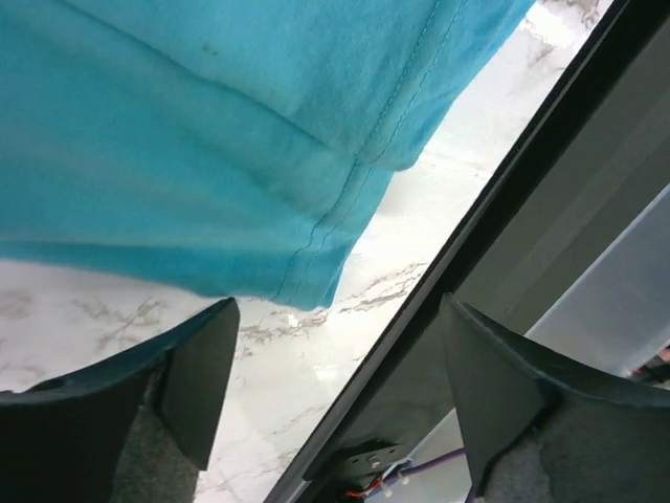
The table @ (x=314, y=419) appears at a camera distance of 276 mm.
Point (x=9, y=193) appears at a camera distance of 96 mm.
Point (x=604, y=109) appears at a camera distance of 180 mm.
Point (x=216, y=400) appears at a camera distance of 123 mm.
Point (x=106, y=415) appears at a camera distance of 66 mm.
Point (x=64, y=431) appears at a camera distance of 56 mm.
